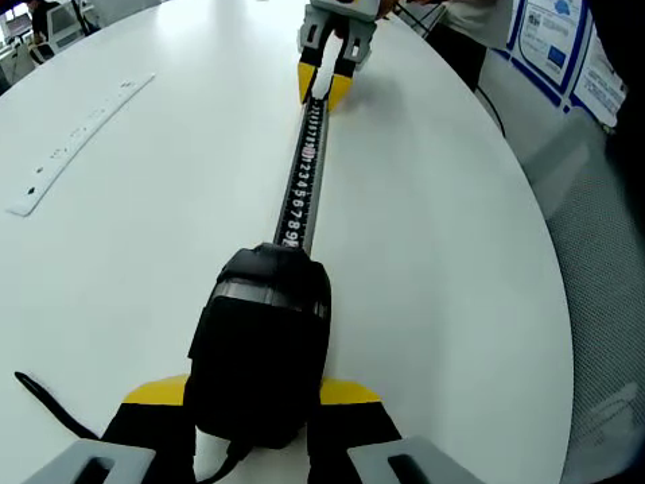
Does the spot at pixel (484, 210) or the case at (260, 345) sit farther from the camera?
the spot at pixel (484, 210)
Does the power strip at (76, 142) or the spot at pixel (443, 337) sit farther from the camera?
the power strip at (76, 142)
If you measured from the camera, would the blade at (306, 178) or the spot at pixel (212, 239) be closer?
the spot at pixel (212, 239)
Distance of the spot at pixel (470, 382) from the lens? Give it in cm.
16.5 cm
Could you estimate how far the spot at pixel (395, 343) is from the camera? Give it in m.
0.174 m
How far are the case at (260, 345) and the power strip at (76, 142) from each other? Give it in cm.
34.1 cm
